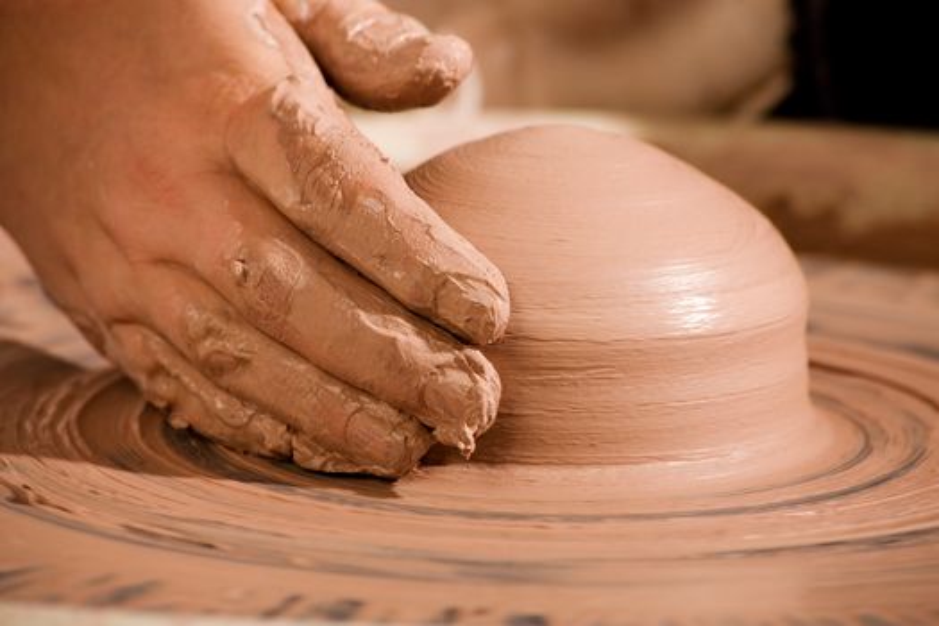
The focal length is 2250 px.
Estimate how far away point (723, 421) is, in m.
0.616
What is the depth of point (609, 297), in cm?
60.4
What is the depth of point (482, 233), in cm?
61.7
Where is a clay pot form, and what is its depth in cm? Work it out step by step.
Pixel: (630, 303)
Edge pixels: (462, 145), (795, 460)
Span in the image = sqrt((795 - 462)**2 + (460 - 145)**2) = 458 px
Actual span ~ 12.5 cm
Depth = focal length * actual span / span in the image = 2250 * 12.5 / 458 = 61.4 cm
